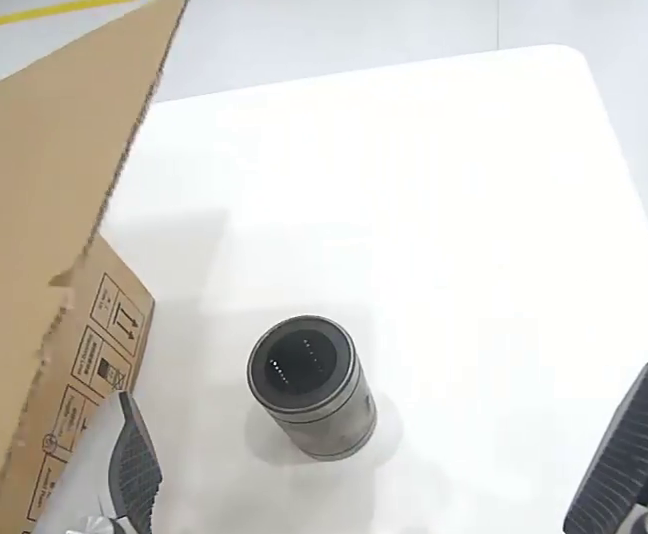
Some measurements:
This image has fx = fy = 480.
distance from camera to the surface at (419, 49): 1.664 m
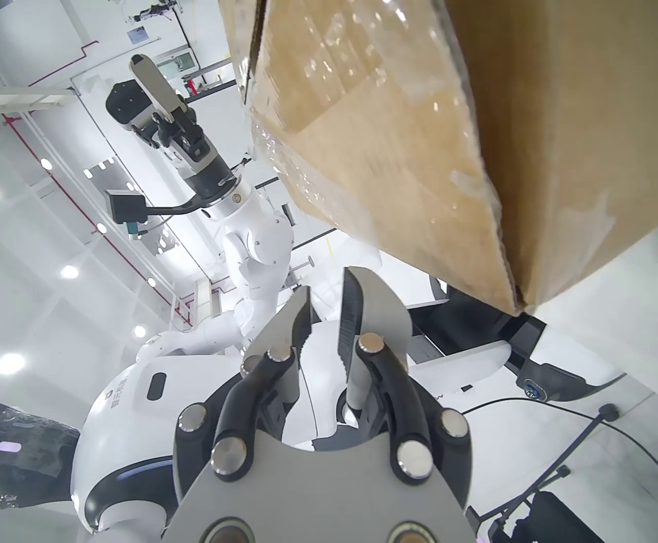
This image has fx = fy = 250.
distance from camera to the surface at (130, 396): 0.406 m
